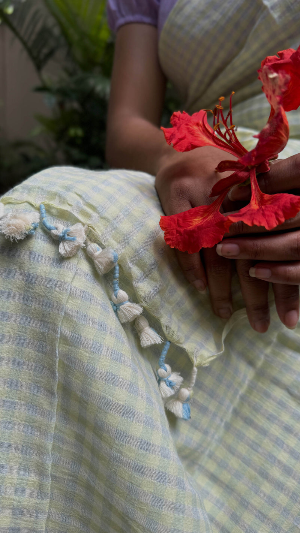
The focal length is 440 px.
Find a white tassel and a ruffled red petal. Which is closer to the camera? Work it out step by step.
White tassel: at (183, 400), depth ≈ 34.2 cm
Ruffled red petal: at (274, 123), depth ≈ 28.1 cm
Compare the depths: 28.1 < 34.2
Answer: ruffled red petal
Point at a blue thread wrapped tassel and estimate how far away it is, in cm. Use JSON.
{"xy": [123, 301], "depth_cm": 32.0}
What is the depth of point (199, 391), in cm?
36.6
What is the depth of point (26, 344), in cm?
30.3
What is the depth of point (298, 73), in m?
0.287
